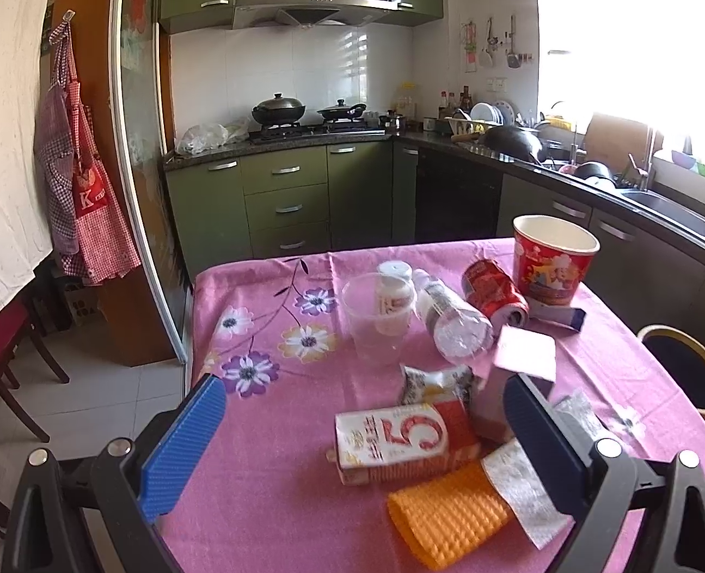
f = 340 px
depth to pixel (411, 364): 36.6 cm
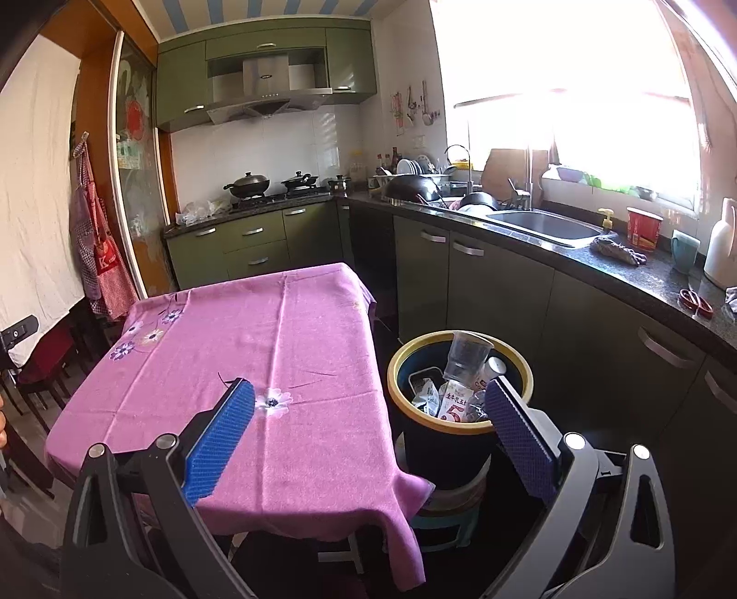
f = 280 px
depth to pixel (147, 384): 35.4 cm
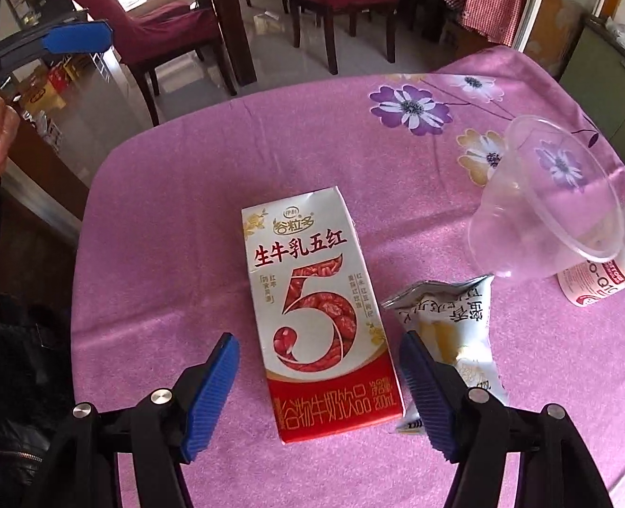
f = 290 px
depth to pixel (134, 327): 15.9 cm
